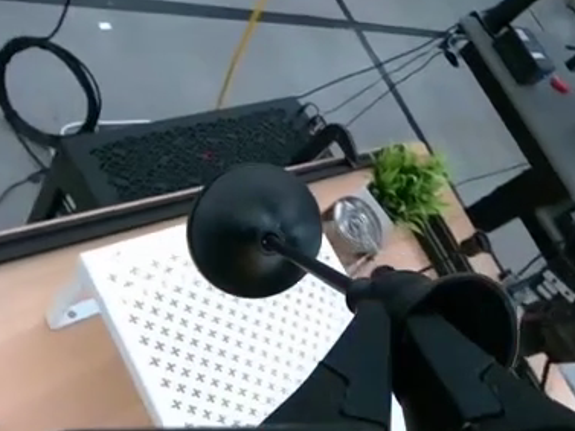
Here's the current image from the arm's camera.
Could you estimate how far pixel (557, 131) is from the camera? Answer: around 100 centimeters
Is it pixel (475, 58) or pixel (450, 3) that's farther from the camera? Answer: pixel (450, 3)
Give me the depth of pixel (517, 203). Answer: around 101 centimeters
Which of pixel (99, 55) and pixel (369, 128) is at the greater distance from the camera? Answer: pixel (369, 128)
For this image, determine the depth of pixel (44, 25). Answer: around 165 centimeters
